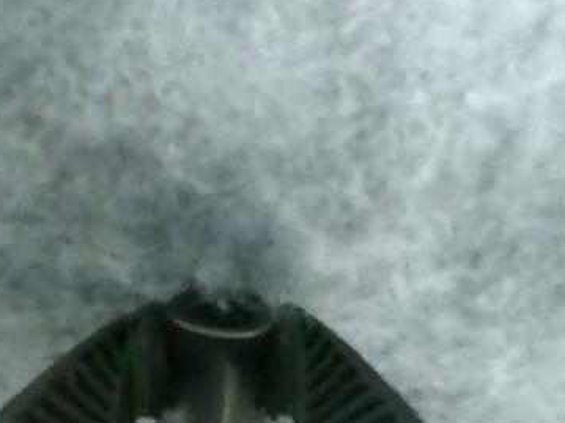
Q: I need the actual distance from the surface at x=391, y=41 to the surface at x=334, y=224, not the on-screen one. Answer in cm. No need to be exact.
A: 3
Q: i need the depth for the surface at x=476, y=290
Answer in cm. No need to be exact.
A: 12
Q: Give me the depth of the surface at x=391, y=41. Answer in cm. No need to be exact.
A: 11
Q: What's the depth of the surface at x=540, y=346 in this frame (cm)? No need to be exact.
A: 13
